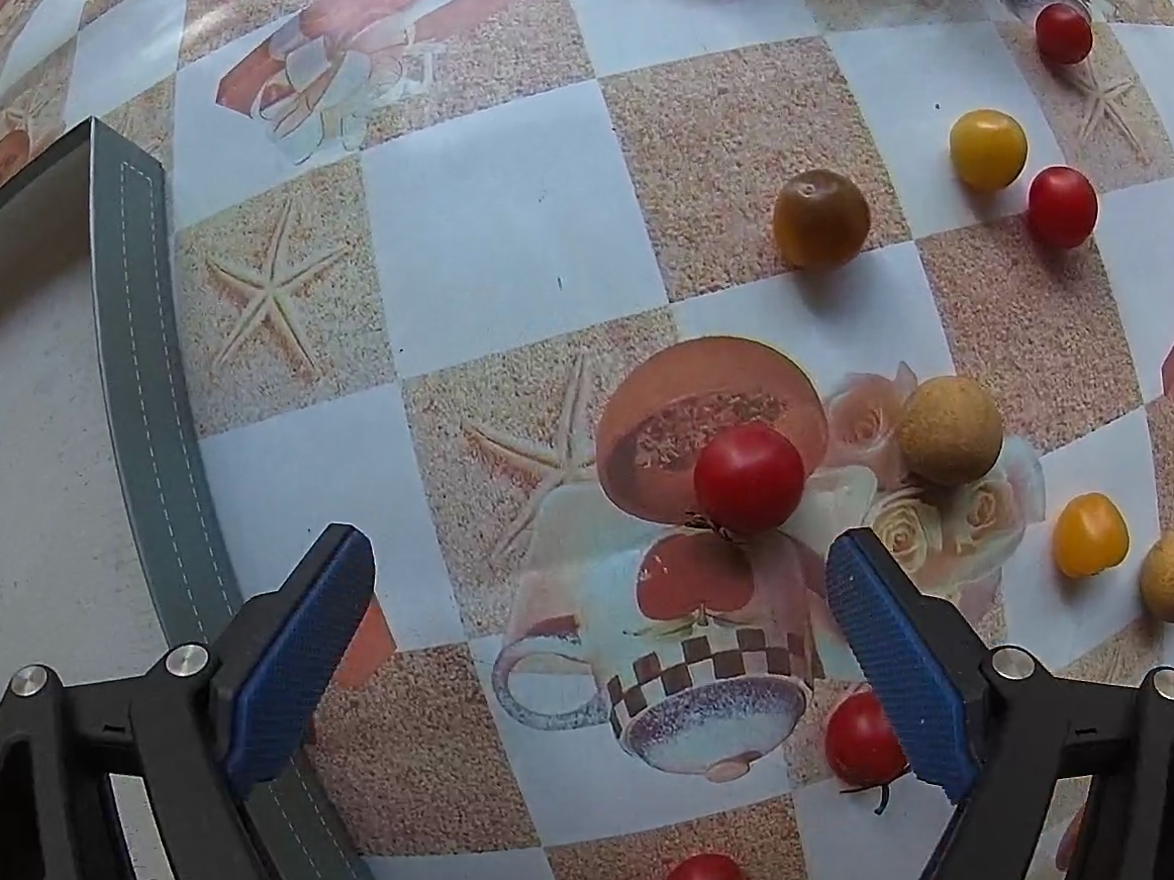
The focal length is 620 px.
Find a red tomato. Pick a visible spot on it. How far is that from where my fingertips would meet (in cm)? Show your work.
Where the fingertips would meet: pixel (595, 522), depth ≈ 13.1 cm
Red tomato: pixel (748, 477), depth ≈ 11.9 cm
Forward = object depth − fingertip depth = 11.9 − 13.1 = -1.2 cm
Right of the fingertips ≈ 3.0 cm
Down from the fingertips ≈ -1.2 cm
Total distance = √(forward² + right² + down²) = √((-1.2)² + 3.0² + (-1.2)²) = 3.4 cm
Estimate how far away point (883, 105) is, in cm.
14.6
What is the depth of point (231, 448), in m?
0.144
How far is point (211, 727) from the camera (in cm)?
5.7
